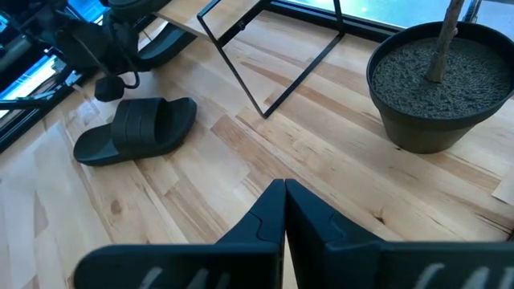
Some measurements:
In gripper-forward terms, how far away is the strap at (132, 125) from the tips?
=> 0.311 m.
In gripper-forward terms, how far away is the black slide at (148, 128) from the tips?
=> 0.306 m.
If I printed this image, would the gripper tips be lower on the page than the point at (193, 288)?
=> No.
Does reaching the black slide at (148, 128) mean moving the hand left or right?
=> Left.
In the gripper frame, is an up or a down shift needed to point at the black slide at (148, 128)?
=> Down.
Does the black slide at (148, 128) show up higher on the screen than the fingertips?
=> Yes.
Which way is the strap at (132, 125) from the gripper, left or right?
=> Left.
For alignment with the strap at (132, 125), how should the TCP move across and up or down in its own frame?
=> 0.224 m left and 0.062 m down.
